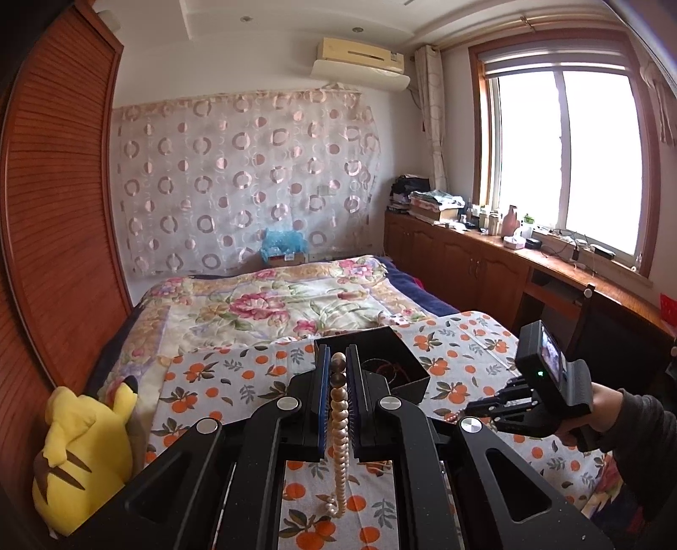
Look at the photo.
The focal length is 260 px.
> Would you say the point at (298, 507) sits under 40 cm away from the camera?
Yep.
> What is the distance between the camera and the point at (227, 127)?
162 cm.
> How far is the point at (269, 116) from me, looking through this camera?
170 cm.
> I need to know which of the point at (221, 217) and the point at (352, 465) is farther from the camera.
The point at (221, 217).
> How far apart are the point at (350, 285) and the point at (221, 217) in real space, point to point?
125 cm.
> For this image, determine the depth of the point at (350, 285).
139 cm.
